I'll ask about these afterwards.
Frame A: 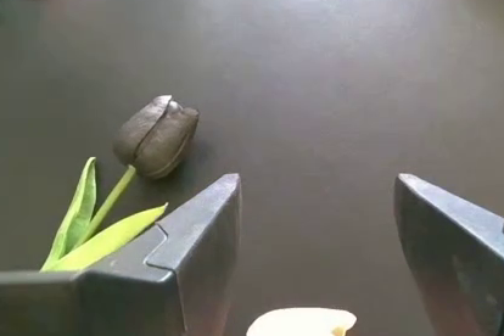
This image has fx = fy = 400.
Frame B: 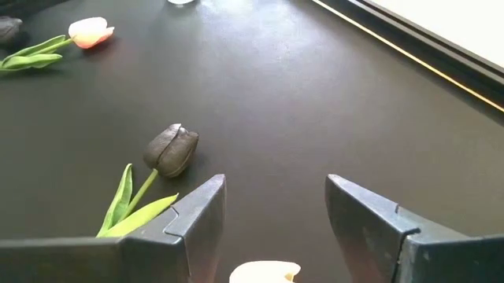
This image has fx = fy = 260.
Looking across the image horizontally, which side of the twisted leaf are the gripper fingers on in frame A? Right
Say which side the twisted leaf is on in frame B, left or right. Left
